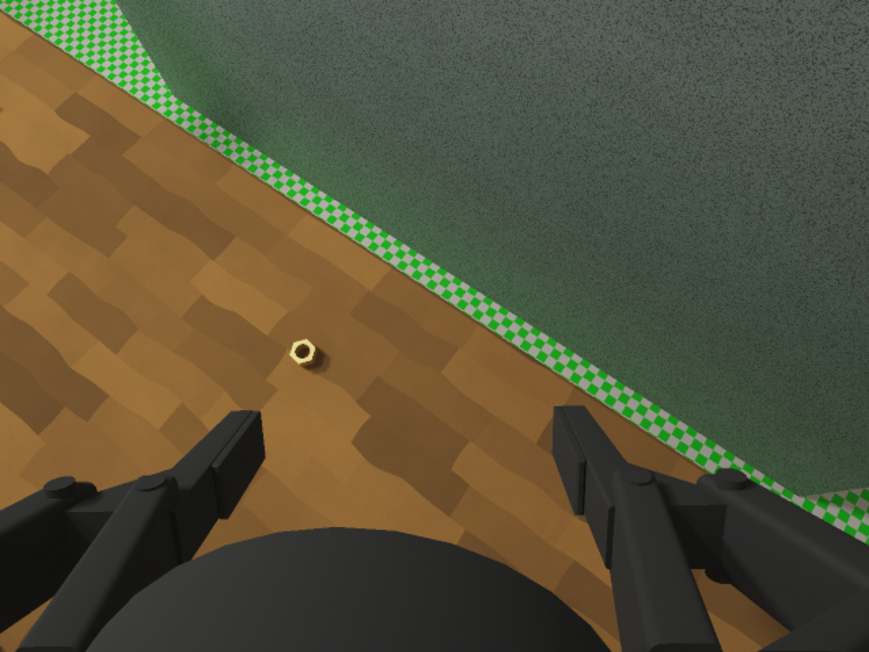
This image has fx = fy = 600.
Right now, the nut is 0.13m from the gripper tips.
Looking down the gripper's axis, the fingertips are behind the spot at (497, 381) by 0.11m.
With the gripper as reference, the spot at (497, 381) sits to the right.
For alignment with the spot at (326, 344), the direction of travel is left.
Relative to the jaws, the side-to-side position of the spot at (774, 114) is 0.24m to the right.
